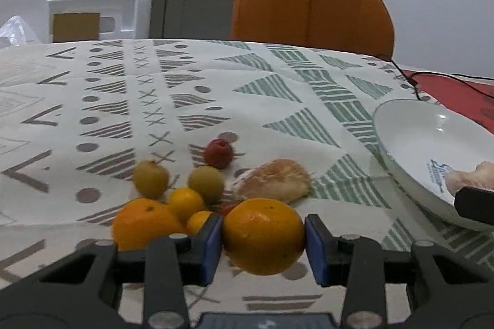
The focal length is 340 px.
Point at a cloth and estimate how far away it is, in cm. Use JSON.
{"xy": [19, 129], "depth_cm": 25.6}
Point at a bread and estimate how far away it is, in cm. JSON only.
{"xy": [276, 180], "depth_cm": 25.5}
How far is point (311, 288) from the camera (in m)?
0.20
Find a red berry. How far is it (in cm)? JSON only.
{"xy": [219, 153], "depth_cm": 26.9}
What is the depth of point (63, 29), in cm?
135.8
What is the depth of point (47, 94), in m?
0.31
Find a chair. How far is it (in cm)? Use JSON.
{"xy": [310, 2], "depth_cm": 81.6}
